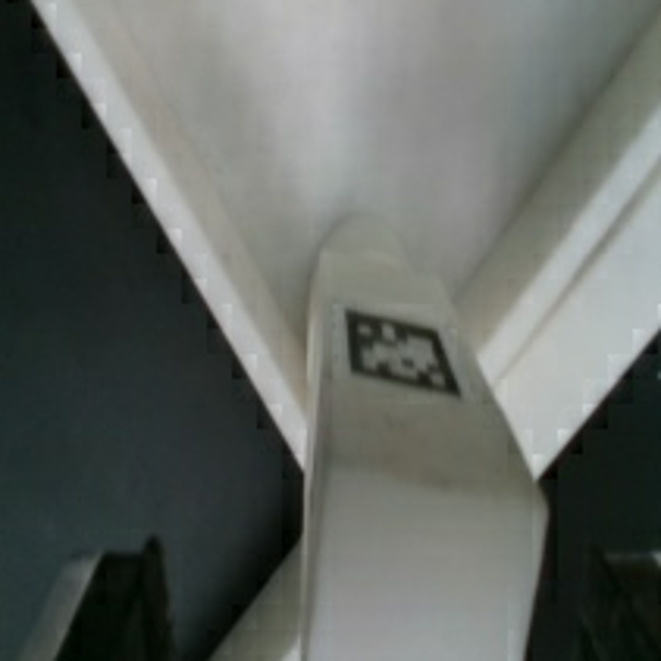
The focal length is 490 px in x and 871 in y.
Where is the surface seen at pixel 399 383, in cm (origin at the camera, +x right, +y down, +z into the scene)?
(1.2, 0.5, 8.6)

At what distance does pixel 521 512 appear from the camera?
0.221 ft

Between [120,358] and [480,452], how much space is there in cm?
12.3

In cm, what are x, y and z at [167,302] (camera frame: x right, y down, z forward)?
(-5.1, -0.5, 15.5)

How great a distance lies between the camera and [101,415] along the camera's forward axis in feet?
0.53

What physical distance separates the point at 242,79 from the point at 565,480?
5.16 inches

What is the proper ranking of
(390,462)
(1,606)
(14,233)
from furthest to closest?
(1,606), (14,233), (390,462)

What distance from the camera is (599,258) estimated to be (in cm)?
12.8

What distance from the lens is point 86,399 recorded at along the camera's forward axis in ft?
0.53

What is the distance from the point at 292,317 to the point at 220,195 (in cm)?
3.0

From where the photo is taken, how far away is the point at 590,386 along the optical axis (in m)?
0.13

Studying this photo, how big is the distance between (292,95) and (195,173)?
30 millimetres

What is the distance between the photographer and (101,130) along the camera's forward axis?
0.14 metres

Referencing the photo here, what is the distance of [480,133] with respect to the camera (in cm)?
14.6

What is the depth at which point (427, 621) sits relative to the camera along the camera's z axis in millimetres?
70

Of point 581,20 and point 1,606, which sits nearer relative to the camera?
point 581,20

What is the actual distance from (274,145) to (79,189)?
0.190ft

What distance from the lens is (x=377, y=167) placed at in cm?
14.7

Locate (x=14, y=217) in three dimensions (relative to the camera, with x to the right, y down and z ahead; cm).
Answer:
(-9.4, -1.9, 14.8)

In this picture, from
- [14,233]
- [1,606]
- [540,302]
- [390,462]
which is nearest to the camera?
[390,462]

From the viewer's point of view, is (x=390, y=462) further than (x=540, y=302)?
No

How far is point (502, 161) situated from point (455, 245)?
0.02 metres

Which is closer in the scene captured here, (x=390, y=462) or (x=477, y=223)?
(x=390, y=462)
